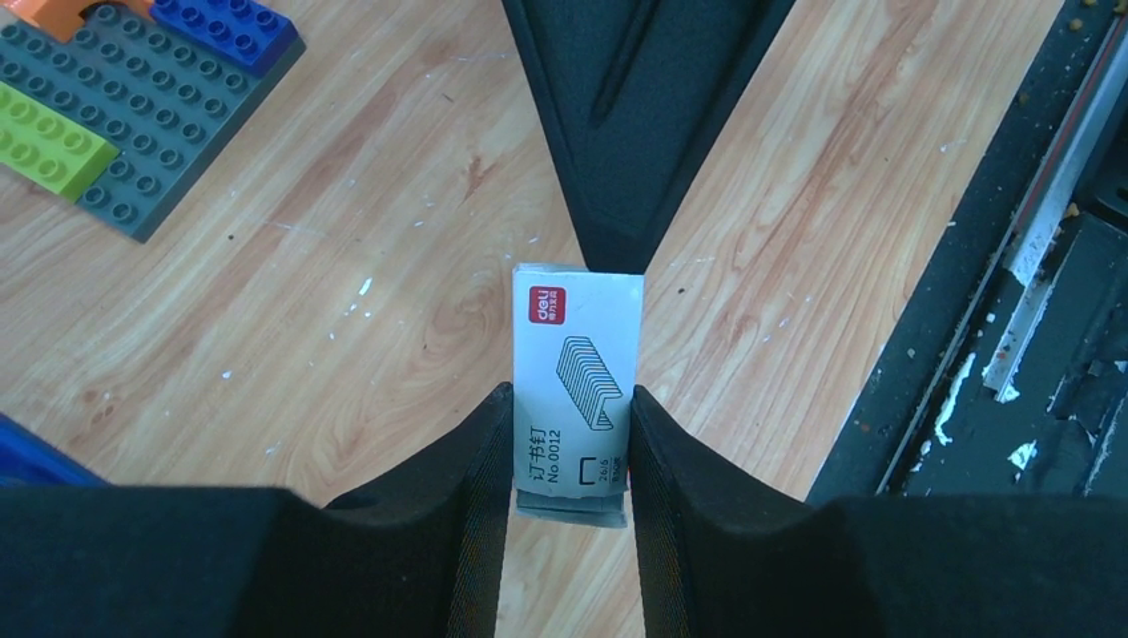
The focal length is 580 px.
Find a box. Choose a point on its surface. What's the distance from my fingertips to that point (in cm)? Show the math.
Where the fingertips would meet: at (571, 396), depth ≈ 14.9 cm
Box: at (577, 306), depth ≈ 13.0 cm
Forward = object depth - fingertip depth = 13.0 - 14.9 = -1.9 cm
Right of the fingertips ≈ 0.2 cm
Down from the fingertips ≈ -2.3 cm
Distance = sqrt(forward^2 + right^2 + down^2) = sqrt((-1.9)^2 + 0.2^2 + (-2.3)^2) = 3.0 cm
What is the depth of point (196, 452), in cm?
24.0
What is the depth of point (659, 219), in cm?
12.3
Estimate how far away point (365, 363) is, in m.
0.251
